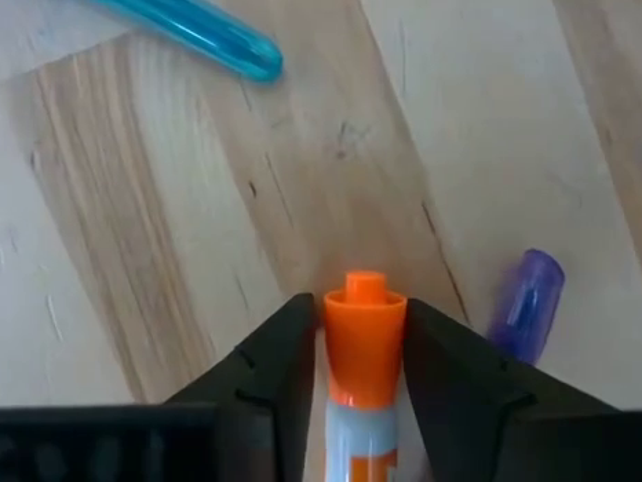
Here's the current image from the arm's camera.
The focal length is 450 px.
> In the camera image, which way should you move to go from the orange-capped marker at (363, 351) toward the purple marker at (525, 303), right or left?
right
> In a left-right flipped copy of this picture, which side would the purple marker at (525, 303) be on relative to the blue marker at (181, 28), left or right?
left
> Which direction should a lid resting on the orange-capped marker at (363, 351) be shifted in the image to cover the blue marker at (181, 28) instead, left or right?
left
